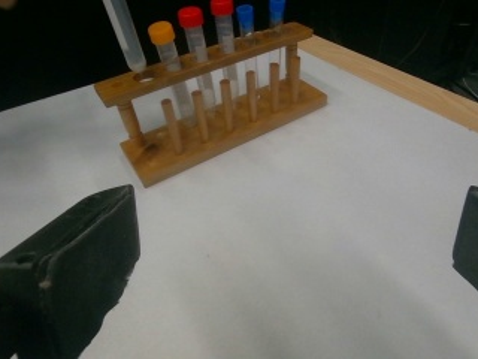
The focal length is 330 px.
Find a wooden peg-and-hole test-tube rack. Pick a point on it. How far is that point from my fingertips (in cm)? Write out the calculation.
Where the fingertips would meet: pixel (288, 198), depth ≈ 11.2 cm
Wooden peg-and-hole test-tube rack: pixel (165, 150), depth ≈ 33.6 cm
Forward = object depth - fingertip depth = 33.6 - 11.2 = 22.4 cm
Right of the fingertips ≈ -10.9 cm
Down from the fingertips ≈ -3.6 cm
Distance = √(forward² + right² + down²) = √(22.4² + (-10.9)² + (-3.6)²) = 25.2 cm
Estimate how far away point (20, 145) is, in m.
0.38
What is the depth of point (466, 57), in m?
1.44
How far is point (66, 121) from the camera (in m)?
0.41
